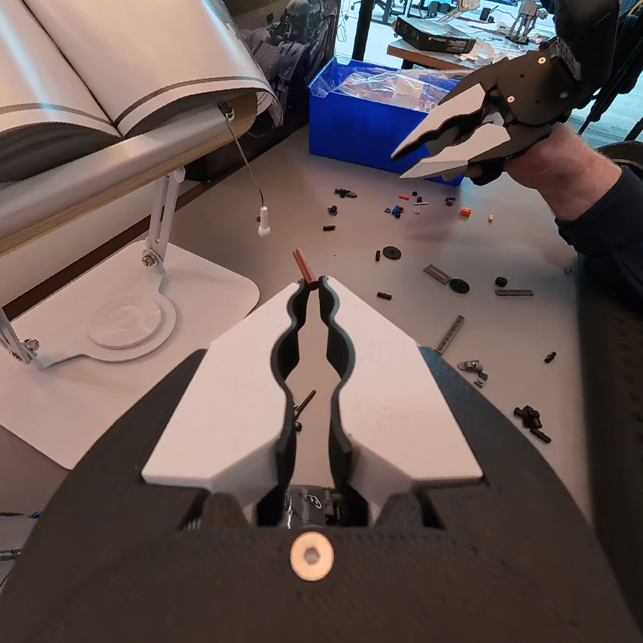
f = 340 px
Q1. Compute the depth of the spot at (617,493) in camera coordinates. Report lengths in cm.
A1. around 26.4 centimeters

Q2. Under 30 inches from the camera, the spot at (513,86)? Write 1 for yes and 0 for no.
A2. 1

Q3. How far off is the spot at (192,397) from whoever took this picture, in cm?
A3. around 7.9 centimeters

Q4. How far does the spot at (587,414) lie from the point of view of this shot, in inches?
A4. around 12.9 inches

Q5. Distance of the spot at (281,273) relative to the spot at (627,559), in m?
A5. around 0.366 meters

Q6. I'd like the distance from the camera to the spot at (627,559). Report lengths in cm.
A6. around 23.6 centimeters

